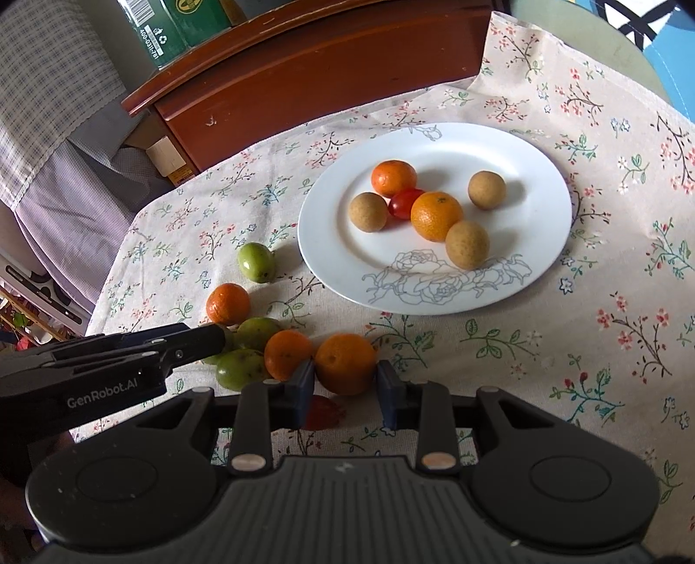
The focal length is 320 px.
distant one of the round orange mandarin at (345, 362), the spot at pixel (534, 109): The spot at pixel (534, 109).
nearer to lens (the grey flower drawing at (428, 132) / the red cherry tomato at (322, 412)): The red cherry tomato.
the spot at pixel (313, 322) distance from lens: 21 cm.
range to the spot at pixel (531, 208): 19 cm.
